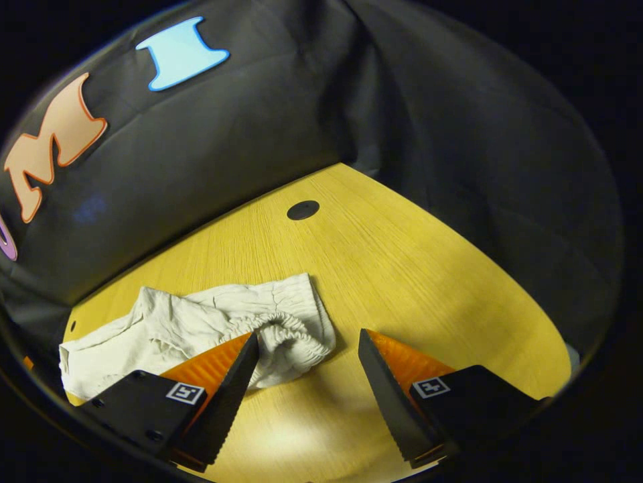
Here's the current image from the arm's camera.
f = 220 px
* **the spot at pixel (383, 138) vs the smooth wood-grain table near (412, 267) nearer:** the smooth wood-grain table near (412, 267)
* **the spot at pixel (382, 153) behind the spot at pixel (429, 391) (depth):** 42.3 centimeters
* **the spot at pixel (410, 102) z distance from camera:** 40.1 centimeters
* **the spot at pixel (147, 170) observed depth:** 29.4 centimeters
